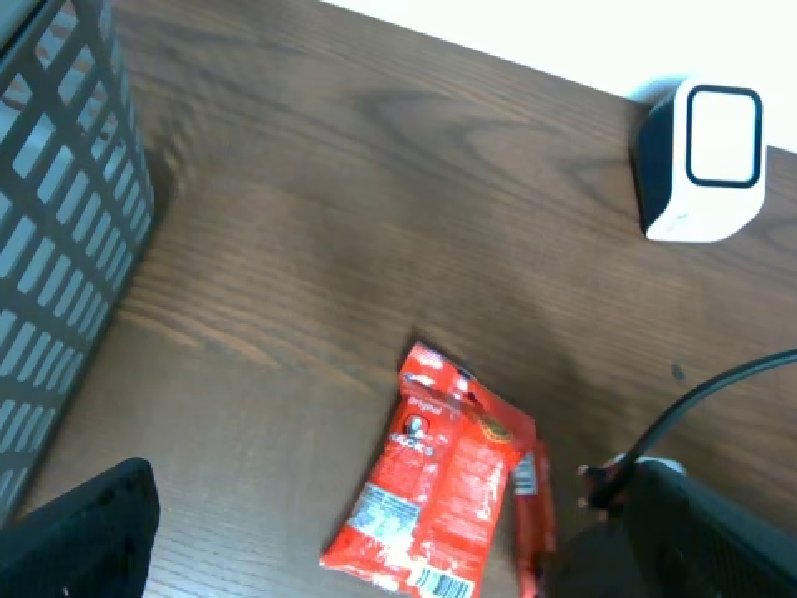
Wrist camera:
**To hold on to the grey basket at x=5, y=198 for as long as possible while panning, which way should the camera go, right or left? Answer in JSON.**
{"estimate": "left"}

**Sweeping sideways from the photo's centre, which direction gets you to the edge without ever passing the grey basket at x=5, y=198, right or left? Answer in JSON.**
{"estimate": "right"}

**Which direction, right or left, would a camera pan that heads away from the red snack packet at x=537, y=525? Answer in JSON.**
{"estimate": "left"}

